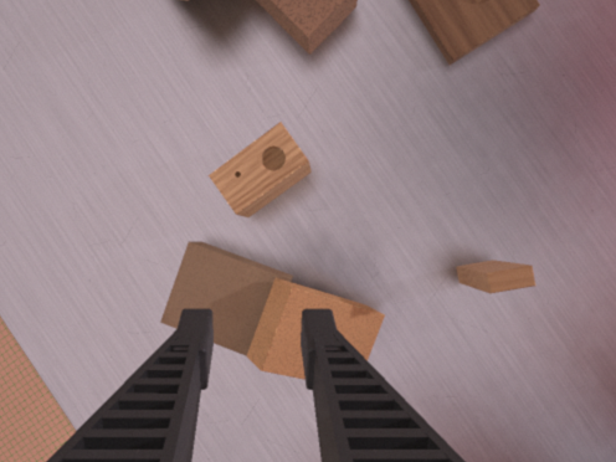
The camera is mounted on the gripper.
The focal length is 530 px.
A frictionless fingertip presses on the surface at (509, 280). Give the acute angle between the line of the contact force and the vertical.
0°

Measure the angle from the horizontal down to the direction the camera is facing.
88°

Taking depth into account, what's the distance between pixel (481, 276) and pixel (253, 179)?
16 cm

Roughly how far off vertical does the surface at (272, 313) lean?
34°

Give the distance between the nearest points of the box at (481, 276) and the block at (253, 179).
13 cm

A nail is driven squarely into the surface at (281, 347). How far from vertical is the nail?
34°

